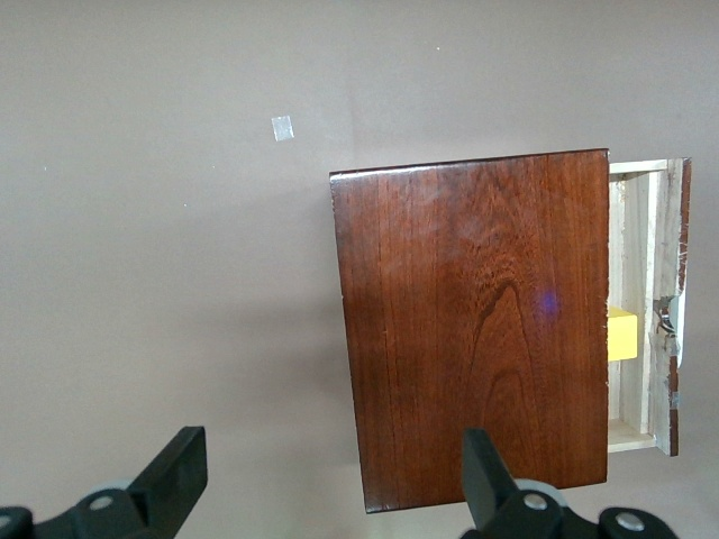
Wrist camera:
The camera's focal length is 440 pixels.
distance from camera to the spot at (x=495, y=262) (inches):
16.0
camera range to the spot at (x=498, y=307) (inches):
16.3
distance between the spot at (x=498, y=307) and the spot at (x=547, y=518) (inches):
12.9
